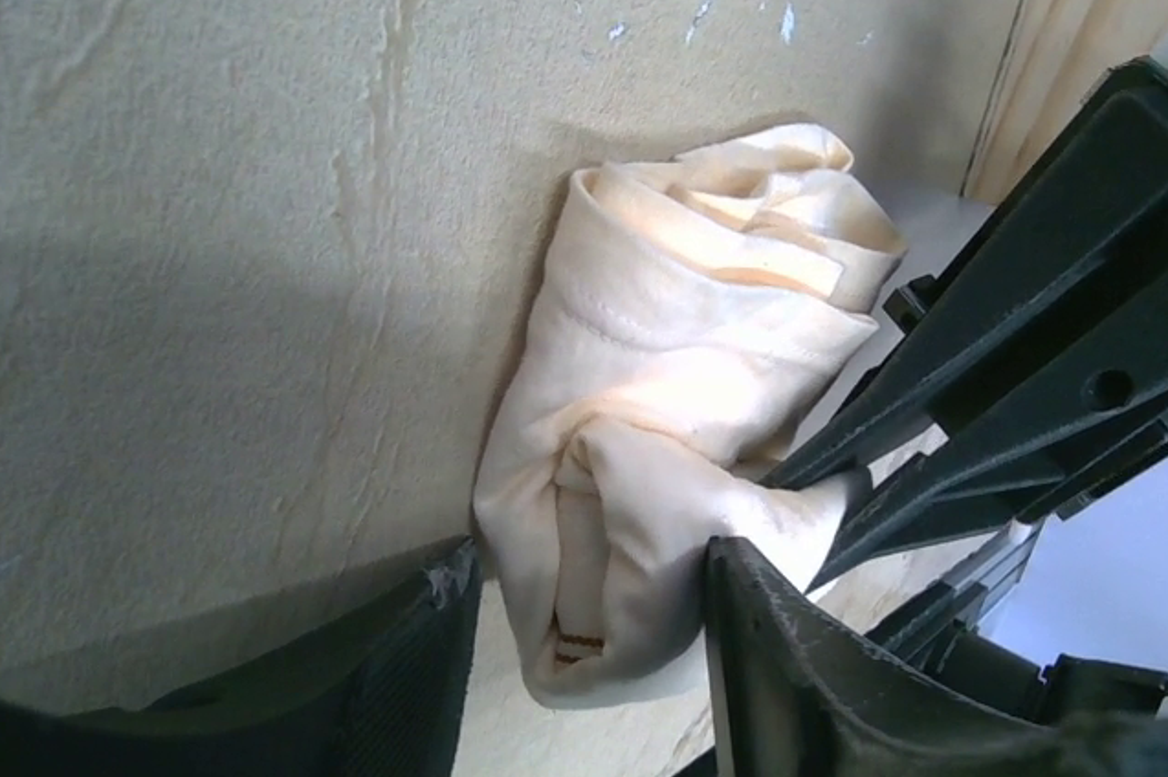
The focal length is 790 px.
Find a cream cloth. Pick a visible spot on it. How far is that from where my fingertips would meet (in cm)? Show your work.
Where the fingertips would meet: at (606, 555), depth ≈ 14.8 cm
Cream cloth: at (725, 250), depth ≈ 14.9 cm
Forward = object depth − fingertip depth = 14.9 − 14.8 = 0.1 cm
Right of the fingertips ≈ 2.2 cm
Down from the fingertips ≈ -5.7 cm
Distance = √(forward² + right² + down²) = √(0.1² + 2.2² + (-5.7)²) = 6.1 cm
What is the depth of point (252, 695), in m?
0.075
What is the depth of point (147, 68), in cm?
8.3
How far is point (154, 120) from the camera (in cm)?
8.5
